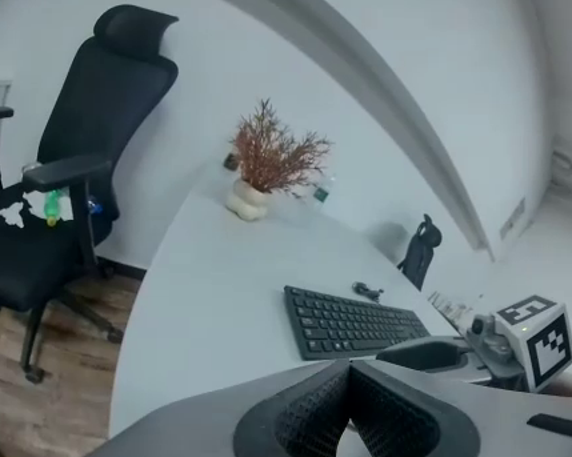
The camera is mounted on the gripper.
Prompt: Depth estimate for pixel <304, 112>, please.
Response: 86 cm

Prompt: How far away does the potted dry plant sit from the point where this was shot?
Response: 48 cm

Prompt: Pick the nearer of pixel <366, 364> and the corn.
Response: I can't spot any corn.

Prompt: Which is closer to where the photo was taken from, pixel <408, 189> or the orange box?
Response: The camera can't see the orange box from here.

